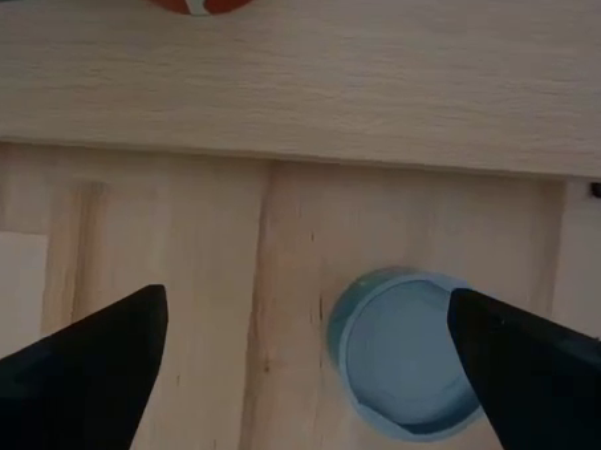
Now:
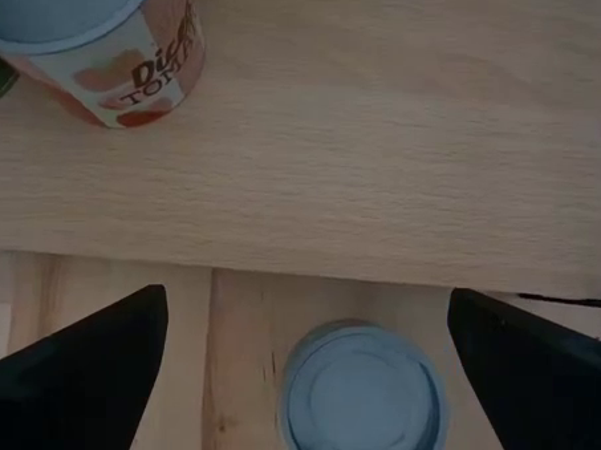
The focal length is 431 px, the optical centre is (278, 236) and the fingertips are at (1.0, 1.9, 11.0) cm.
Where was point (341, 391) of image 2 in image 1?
[396, 336]
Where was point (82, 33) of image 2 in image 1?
out of view
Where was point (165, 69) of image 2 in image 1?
out of view
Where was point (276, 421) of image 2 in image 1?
[322, 364]
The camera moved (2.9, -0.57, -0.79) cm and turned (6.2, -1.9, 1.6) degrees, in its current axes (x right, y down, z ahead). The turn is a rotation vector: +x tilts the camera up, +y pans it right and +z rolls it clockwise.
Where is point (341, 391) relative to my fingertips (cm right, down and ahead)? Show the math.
In image 1: (396, 336)
Lens distortion: small
Corrected for the turn = (396, 336) rotated by (-6.2, 1.9, -1.6) degrees = (419, 384)
Shift in x = 419 - 341 = 78 px
Pixels from centre = 419 - 278 = 141 px
Depth = (focal length * move right - pixels from centre * move ahead) / shift = (431 * 2.9 - 141 * (-0.79)) / 78 = (1249.9 - (-111.39)) / 78 = 1361.29 / 78 = 17.5 cm
Right of the camera = (x - centre x) * depth / focal length = (341 - 278) * 17.5 / 431 = 2.6 cm
Down from the camera = (y - centre y) * depth / focal length = (391 - 236) * 17.5 / 431 = 6.3 cm
From the fingertips = (right, down, depth) - fingertips = (2.6, 6.3, 17.5) - (1.0, 1.9, 11.0) = (1.6, 4.4, 6.5) cm
Would the fingertips close on that exact spot? no
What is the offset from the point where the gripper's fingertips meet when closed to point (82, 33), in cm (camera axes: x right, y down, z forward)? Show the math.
In image 1: out of view, so can't triangulate
Depth by eye: about 11.3 cm
Right of the camera = (x - centre x) * depth / focal length = (82 - 278) * 11.3 / 431 = -5.1 cm
Down from the camera = (y - centre y) * depth / focal length = (33 - 236) * 11.3 / 431 = -5.3 cm
From the fingertips = (right, down, depth) - fingertips = (-5.1, -5.3, 11.3) - (1.0, 1.9, 11.0) = (-6.1, -7.2, 0.3) cm
Would the fingertips close on that exact spot? no
